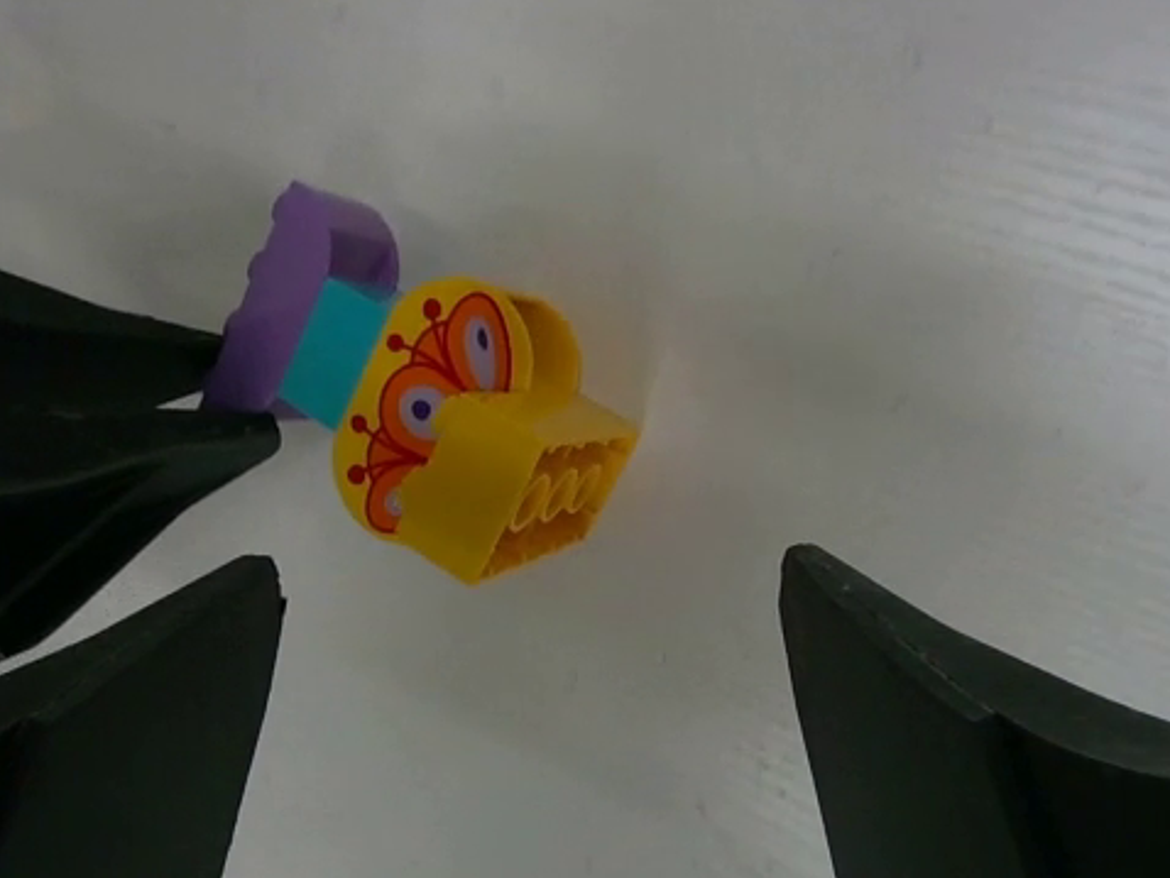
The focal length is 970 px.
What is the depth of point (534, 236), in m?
0.238
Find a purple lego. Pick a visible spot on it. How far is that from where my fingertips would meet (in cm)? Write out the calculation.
Where the fingertips would meet: at (529, 570), depth ≈ 14.9 cm
Purple lego: at (326, 236), depth ≈ 22.5 cm
Forward = object depth − fingertip depth = 22.5 − 14.9 = 7.6 cm
Right of the fingertips ≈ -5.0 cm
Down from the fingertips ≈ -6.8 cm
Straight-line distance = √(forward² + right² + down²) = √(7.6² + (-5.0)² + (-6.8)²) = 11.4 cm
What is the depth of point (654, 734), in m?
0.243
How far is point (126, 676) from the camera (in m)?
0.096
